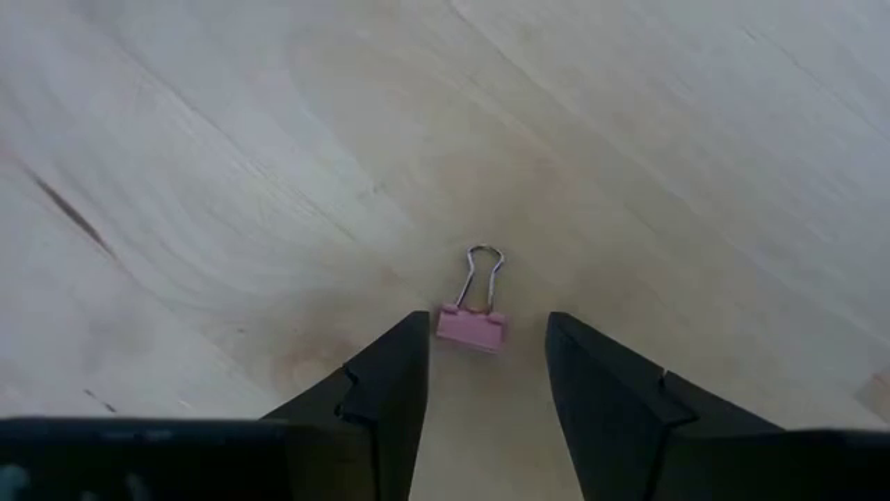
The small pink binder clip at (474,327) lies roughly 0.005 metres from the fingertips.
